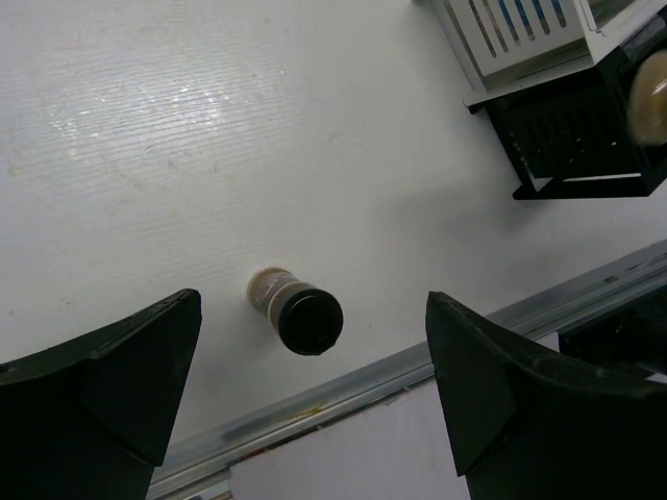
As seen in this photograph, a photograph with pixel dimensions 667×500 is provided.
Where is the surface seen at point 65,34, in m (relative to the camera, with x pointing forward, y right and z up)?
(0.270, -0.174, 0.146)

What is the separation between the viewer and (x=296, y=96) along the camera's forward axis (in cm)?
33.1

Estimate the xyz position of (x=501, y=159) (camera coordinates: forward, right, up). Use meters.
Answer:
(0.412, 0.178, 0.095)

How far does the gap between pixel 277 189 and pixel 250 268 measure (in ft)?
0.223

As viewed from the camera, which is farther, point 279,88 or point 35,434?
point 279,88

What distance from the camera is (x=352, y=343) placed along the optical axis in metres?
0.373

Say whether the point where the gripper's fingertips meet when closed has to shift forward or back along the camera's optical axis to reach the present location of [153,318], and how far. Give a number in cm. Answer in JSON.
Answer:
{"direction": "back", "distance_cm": 3.7}

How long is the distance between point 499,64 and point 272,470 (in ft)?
1.304

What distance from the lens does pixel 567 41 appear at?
282mm

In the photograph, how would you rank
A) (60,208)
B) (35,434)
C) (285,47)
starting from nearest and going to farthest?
(35,434) → (60,208) → (285,47)

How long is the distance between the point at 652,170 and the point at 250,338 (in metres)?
0.335

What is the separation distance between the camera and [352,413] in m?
0.381

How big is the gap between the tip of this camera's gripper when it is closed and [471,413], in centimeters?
6.7

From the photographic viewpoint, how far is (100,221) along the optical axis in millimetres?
290

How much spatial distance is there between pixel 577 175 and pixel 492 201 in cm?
8.0

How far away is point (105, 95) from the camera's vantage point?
0.282 metres

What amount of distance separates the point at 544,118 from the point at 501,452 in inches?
13.16

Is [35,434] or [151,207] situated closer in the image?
[35,434]

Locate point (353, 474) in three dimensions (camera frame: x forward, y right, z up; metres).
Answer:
(0.383, 0.026, -0.208)

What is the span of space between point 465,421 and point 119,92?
11.80 inches

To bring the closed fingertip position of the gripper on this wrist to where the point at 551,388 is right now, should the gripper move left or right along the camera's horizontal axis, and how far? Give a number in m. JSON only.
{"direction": "right", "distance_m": 0.042}

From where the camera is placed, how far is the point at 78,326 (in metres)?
0.292

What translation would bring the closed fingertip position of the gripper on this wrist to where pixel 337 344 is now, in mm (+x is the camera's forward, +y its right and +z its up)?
(218, 16, -64)

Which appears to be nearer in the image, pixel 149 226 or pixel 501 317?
pixel 149 226

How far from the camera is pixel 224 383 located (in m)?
0.335

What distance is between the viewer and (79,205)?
0.284m

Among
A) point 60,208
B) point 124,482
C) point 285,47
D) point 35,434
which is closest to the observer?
point 35,434
